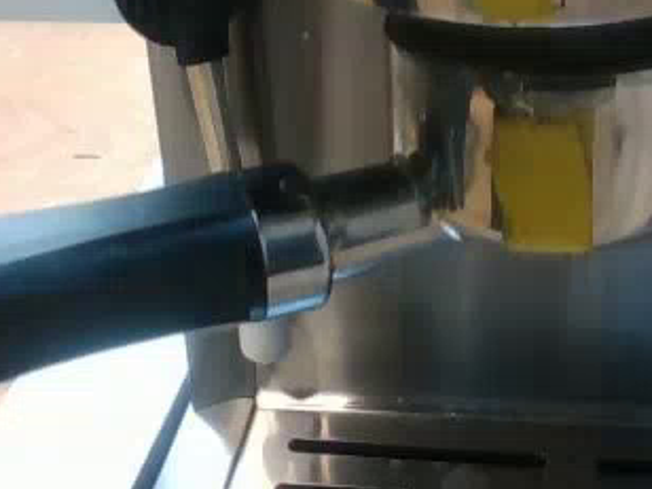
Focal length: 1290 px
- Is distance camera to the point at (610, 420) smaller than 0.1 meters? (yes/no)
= No
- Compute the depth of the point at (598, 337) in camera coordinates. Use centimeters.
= 32.7
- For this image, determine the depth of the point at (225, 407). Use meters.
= 0.358
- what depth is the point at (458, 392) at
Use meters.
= 0.346
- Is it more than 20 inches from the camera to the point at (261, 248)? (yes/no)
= No
